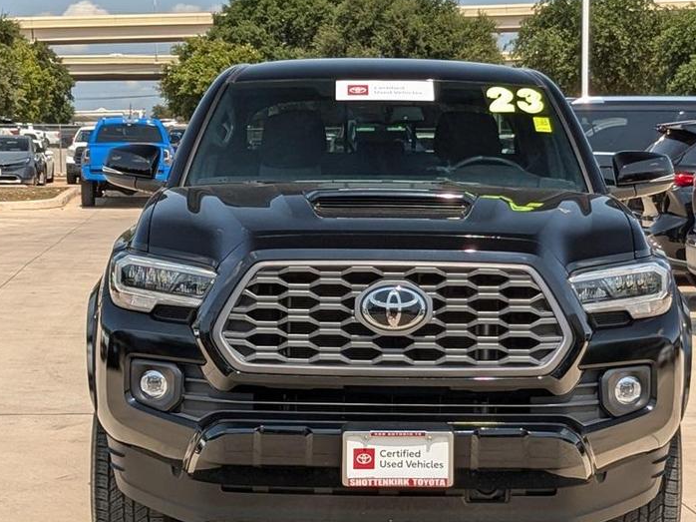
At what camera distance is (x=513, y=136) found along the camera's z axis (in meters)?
5.81

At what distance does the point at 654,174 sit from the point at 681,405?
1.73 m

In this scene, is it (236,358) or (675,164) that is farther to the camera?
(675,164)

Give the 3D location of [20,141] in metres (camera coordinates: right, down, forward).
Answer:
(-8.53, -3.11, 37.08)

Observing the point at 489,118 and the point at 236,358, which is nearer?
the point at 236,358

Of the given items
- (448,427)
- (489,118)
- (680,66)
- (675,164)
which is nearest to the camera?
(448,427)

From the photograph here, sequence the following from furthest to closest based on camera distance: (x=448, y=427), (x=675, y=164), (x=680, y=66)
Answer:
(x=680, y=66) > (x=675, y=164) > (x=448, y=427)

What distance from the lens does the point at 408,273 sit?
4.17 m

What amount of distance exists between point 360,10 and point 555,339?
64851 mm

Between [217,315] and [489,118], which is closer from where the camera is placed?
[217,315]

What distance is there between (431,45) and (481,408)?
204ft

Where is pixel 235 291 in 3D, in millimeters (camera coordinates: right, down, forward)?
(-329, 91, 4164)

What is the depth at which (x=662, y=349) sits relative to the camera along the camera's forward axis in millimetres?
4287

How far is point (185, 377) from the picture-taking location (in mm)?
4207

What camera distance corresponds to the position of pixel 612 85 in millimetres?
53784

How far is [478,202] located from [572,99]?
1103 centimetres

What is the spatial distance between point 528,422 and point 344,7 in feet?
216

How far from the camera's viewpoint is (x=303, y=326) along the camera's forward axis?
4.15 metres

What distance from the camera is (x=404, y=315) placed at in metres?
4.12

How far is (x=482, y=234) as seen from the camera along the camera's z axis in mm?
4275

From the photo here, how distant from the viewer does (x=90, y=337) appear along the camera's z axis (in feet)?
15.7

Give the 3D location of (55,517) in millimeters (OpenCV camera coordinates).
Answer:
(-1178, 1032, 5698)

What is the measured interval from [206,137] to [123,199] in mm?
27958
